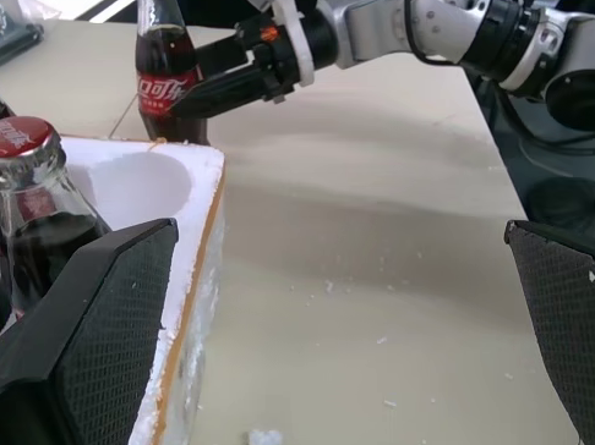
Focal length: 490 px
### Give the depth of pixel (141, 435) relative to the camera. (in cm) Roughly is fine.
18 centimeters from the camera.

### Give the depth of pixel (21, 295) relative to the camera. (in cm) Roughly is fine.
19 centimeters from the camera.

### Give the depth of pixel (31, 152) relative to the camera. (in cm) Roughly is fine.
16 centimeters from the camera.

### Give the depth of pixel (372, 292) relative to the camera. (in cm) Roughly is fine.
34 centimeters from the camera.

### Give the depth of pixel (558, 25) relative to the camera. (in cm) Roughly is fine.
35 centimeters from the camera.

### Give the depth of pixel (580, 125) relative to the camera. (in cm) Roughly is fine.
37 centimeters from the camera.

